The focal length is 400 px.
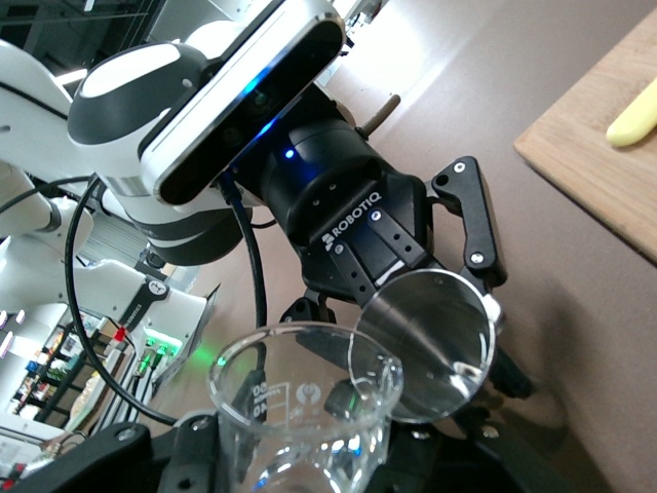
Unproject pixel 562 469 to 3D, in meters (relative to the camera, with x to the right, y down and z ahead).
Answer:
(0.103, 0.099, 0.176)

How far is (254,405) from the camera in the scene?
0.418 ft

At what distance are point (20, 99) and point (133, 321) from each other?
618 millimetres

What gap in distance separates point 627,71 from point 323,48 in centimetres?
21.6

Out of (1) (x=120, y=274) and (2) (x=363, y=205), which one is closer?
(2) (x=363, y=205)

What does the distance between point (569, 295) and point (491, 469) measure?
157 mm

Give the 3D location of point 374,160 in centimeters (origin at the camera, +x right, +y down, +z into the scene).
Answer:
(2.1, -4.3, 19.5)

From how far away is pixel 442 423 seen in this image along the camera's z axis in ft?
0.418

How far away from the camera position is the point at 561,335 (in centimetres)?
21.0

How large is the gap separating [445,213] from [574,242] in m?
0.134

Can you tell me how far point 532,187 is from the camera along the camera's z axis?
0.943ft

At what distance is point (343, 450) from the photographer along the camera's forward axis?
0.101 meters

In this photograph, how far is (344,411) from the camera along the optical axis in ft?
0.420

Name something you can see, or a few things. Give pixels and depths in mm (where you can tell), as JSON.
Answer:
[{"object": "small steel cup", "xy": [421, 344], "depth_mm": 149}, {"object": "clear glass beaker", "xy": [303, 394]}]

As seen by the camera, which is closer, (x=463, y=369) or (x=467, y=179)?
(x=463, y=369)

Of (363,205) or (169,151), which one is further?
(363,205)

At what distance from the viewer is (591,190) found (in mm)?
220

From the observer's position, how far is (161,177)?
5.85 inches
